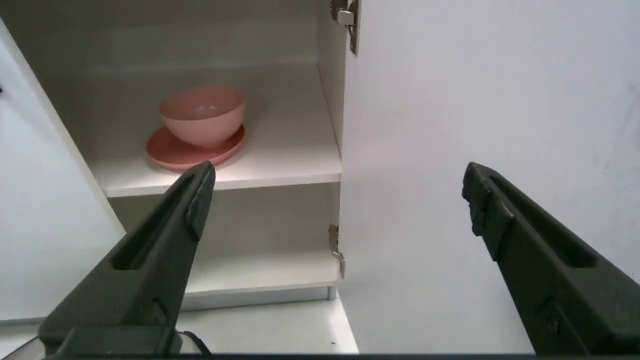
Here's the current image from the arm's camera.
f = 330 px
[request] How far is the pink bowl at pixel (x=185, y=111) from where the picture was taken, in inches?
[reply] About 22.8in
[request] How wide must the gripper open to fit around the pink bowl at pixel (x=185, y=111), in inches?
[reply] About 5.2in
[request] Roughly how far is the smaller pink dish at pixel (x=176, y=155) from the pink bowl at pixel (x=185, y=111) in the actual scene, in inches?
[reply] About 4.0in
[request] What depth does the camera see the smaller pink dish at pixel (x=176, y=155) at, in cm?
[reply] About 52.1cm
